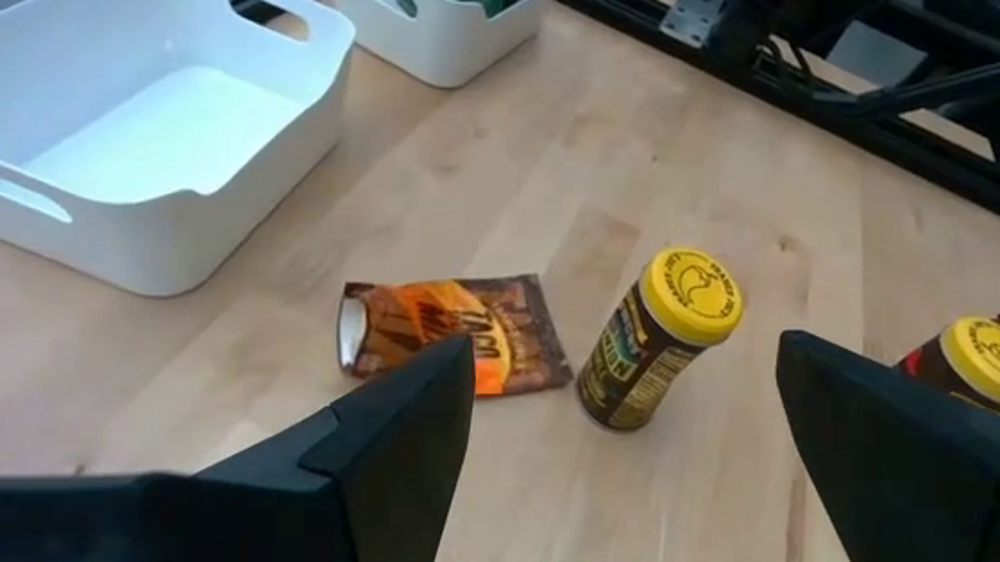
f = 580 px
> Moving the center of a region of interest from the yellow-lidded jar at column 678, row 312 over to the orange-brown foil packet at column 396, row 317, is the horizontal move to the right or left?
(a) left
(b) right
a
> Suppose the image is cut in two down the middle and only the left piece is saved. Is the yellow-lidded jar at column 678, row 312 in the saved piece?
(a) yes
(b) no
b
